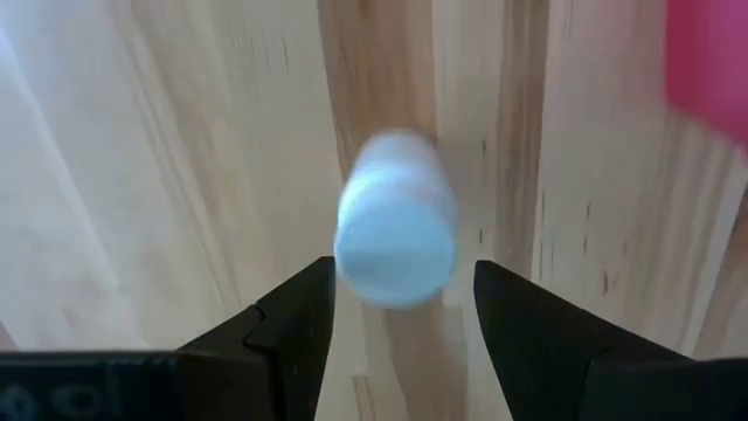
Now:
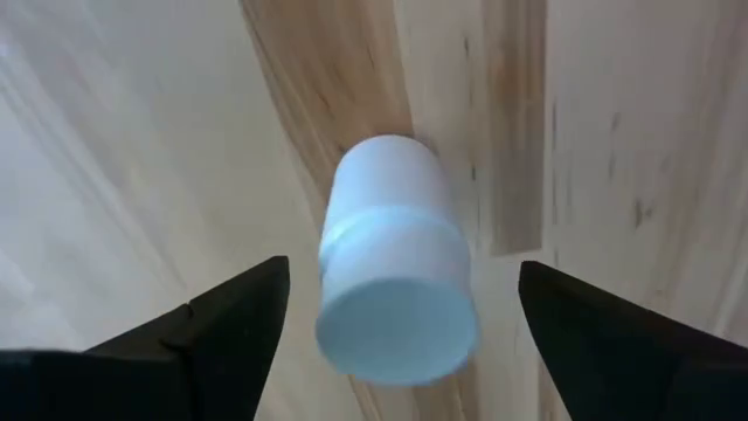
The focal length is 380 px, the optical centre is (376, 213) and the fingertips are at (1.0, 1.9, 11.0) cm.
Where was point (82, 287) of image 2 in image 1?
[158, 288]
